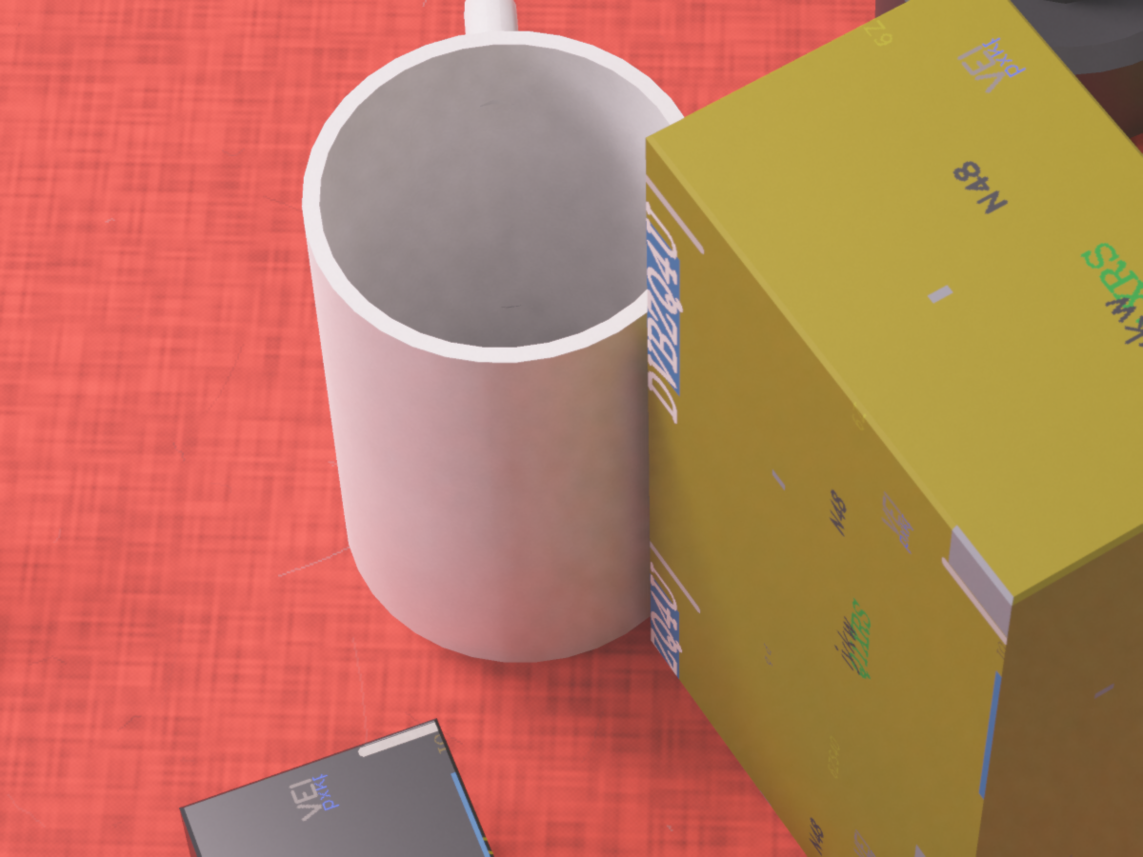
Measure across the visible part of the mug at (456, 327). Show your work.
Physical size ≈ 6.1 cm
Edge pixels: (317, 318), (647, 340)
Size in the image = √((647 − 317)² + (340 − 318)²) = 331 px
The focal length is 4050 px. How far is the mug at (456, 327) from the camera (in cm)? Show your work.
Depth = focal length × physical size ÷ size in the image = 4050 × 6.1 ÷ 331 = 74.6 cm
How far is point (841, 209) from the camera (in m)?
0.638
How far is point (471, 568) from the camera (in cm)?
75.8
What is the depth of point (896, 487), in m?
0.620
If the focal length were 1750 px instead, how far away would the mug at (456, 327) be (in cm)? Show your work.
Depth = focal length × physical size ÷ size in the image = 1750 × 6.1 ÷ 331 = 32.3 cm
